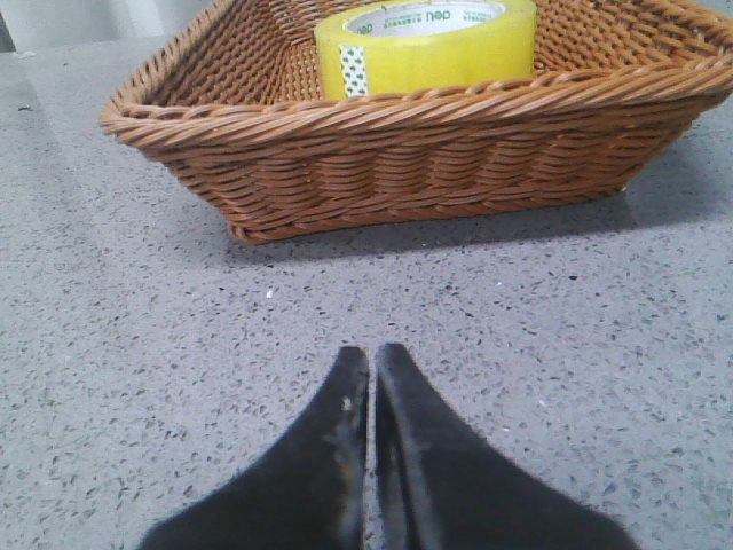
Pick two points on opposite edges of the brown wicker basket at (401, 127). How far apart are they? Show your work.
True span: about 20.3 cm
Edge pixels: (101, 121), (692, 121)
Span in the image = 692 - 101 = 591 px
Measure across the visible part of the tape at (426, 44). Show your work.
True span: about 10.2 cm
Edge pixels: (318, 55), (534, 32)
Span in the image = sqrt((534 - 318)^2 + (55 - 32)^2) = 217 px
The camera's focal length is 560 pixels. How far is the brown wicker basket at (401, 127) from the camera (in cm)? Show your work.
Distance from the camera = focal length * true span / span in the image = 560 * 20.3 / 591 = 19.2 cm
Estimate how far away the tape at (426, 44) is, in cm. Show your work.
Distance from the camera = focal length * true span / span in the image = 560 * 10.2 / 217 = 26.3 cm
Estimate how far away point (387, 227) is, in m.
0.248
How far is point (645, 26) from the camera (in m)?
0.262
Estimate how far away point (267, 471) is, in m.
0.067
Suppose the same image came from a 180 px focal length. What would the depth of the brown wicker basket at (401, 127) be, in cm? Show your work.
Distance from the camera = focal length * true span / span in the image = 180 * 20.3 / 591 = 6.2 cm
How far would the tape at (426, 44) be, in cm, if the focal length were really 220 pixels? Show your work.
Distance from the camera = focal length * true span / span in the image = 220 * 10.2 / 217 = 10.3 cm
